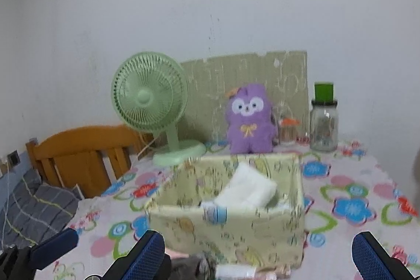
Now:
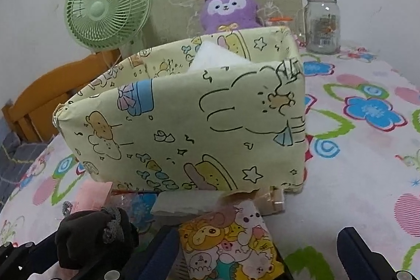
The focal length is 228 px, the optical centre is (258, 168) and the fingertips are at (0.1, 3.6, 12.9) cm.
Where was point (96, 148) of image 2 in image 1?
[176, 235]
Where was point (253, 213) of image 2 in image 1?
[274, 278]
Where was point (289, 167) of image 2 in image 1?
[294, 254]
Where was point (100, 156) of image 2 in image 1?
[178, 239]
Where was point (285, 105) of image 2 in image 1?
[293, 229]
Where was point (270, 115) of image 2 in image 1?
[286, 232]
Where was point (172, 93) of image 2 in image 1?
[238, 218]
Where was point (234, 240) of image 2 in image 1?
out of view
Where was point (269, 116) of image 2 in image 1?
[285, 232]
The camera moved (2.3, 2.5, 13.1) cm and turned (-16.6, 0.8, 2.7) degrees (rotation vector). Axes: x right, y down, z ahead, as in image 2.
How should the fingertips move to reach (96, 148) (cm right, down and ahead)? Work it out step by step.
Match in image 1: (176, 235)
Lens distortion: too large to triangulate
Depth ≈ 14.4 cm
Right of the camera ≈ -12.6 cm
Down from the camera ≈ -1.5 cm
Offset = (right, down, depth) - fingertips = (-12.6, -1.5, 14.4) - (0.1, 3.6, 12.9) = (-12.7, -5.1, 1.5) cm
If I closed now, would that point be between the fingertips? no
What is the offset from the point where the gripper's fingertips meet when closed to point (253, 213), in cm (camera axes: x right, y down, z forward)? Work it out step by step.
Match in image 1: (274, 278)
Lens distortion: too large to triangulate
Depth ≈ 13.1 cm
Right of the camera = (x - centre x) × depth / focal length = (253 - 258) × 13.1 / 228 = -0.3 cm
Down from the camera = (y - centre y) × depth / focal length = (213 - 168) × 13.1 / 228 = 2.6 cm
Offset = (right, down, depth) - fingertips = (-0.3, 2.6, 13.1) - (0.1, 3.6, 12.9) = (-0.4, -1.0, 0.2) cm
If I closed now, would that point be between the fingertips? yes
